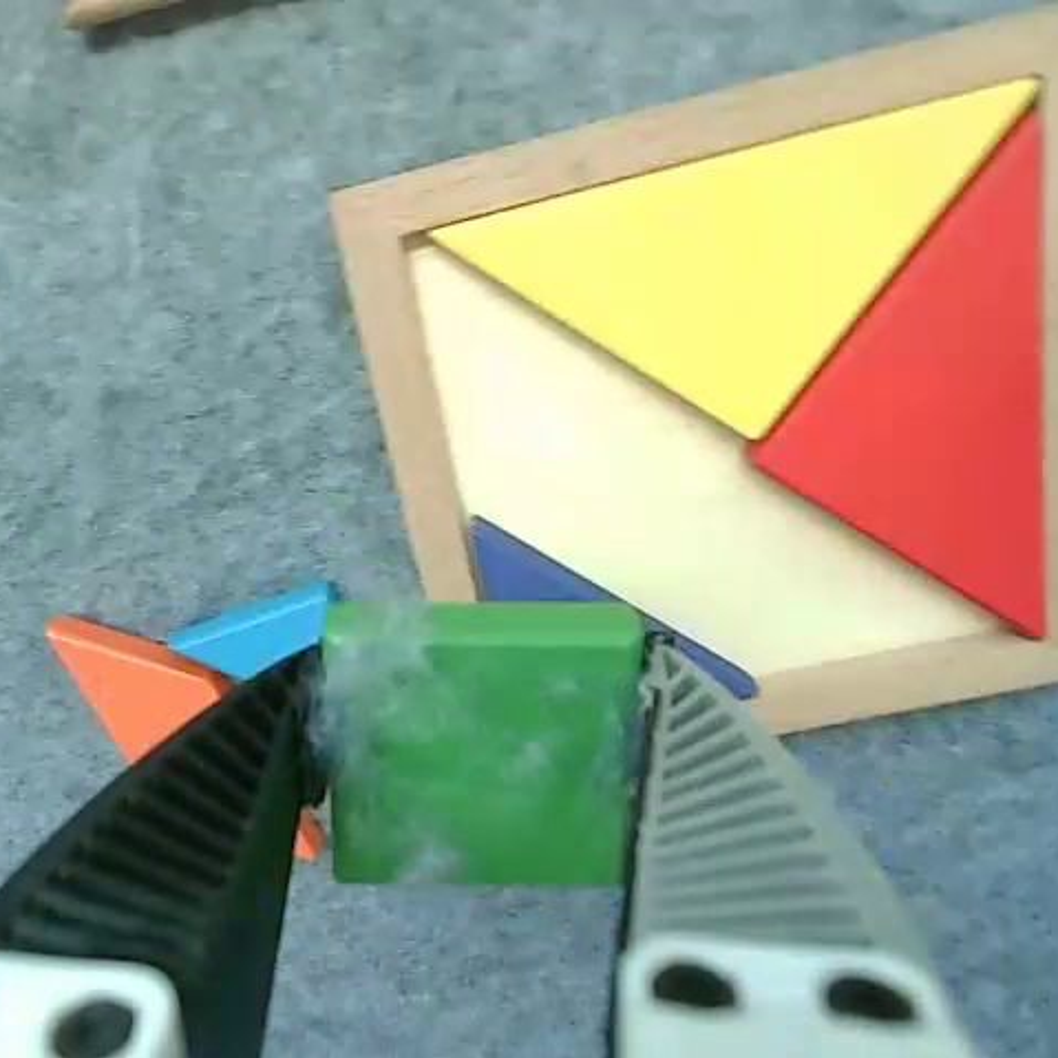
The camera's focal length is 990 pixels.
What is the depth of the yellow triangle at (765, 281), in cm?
16.4
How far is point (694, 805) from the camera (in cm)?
9.6
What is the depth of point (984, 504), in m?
0.179
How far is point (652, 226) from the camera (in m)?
0.165
